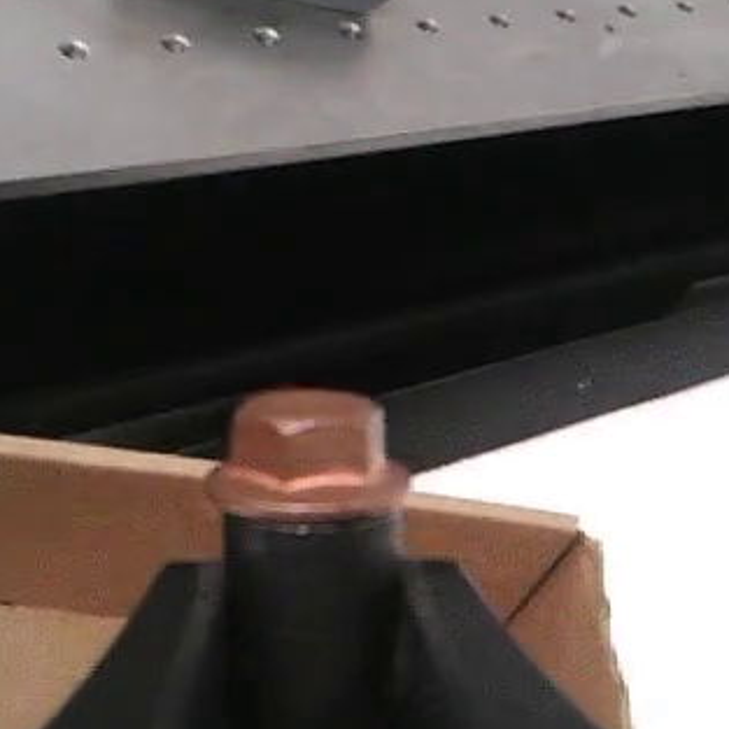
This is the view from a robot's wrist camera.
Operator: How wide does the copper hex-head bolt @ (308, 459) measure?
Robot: 1.5cm
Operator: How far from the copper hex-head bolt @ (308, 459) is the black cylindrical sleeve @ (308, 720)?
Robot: 2.4cm
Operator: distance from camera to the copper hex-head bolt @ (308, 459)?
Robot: 10.5cm
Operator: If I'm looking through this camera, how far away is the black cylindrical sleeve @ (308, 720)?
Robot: 10.5cm
